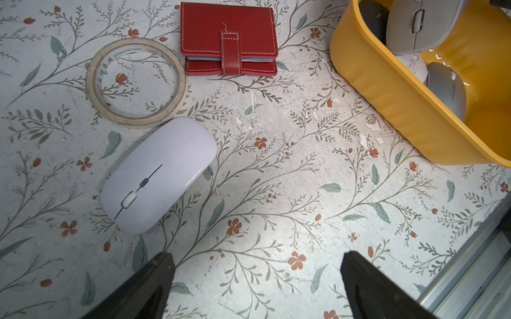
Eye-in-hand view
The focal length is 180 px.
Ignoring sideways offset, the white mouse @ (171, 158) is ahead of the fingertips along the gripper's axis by 0.08 metres.
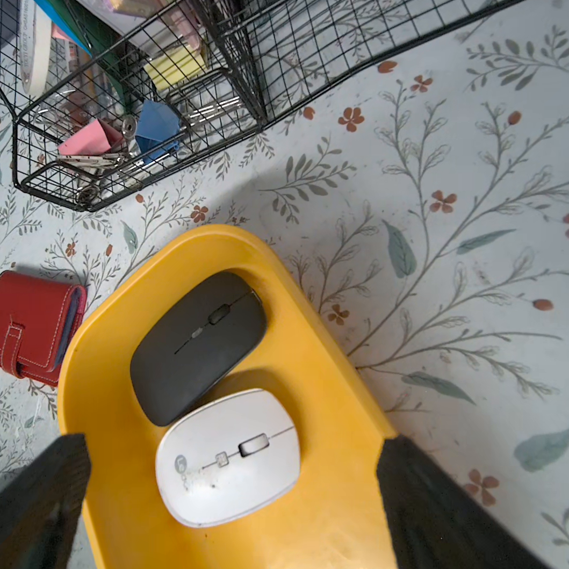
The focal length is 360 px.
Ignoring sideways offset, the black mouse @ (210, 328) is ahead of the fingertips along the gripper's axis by 0.12 metres.
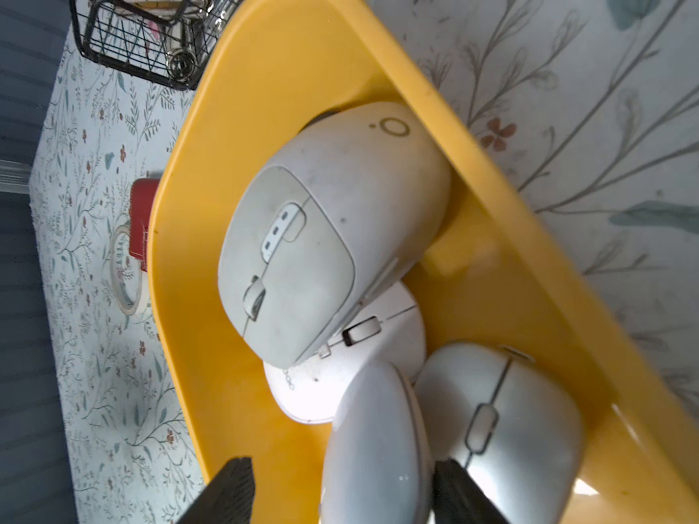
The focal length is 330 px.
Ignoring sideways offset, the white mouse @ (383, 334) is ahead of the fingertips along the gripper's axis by 0.05 metres.
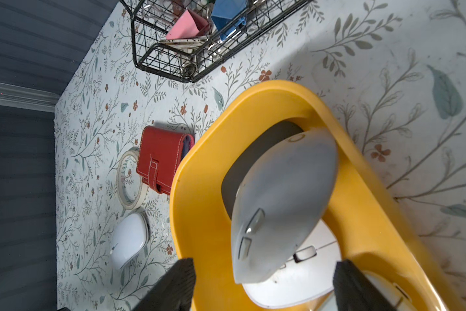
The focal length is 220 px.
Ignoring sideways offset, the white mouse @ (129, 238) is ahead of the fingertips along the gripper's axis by 0.17 metres.
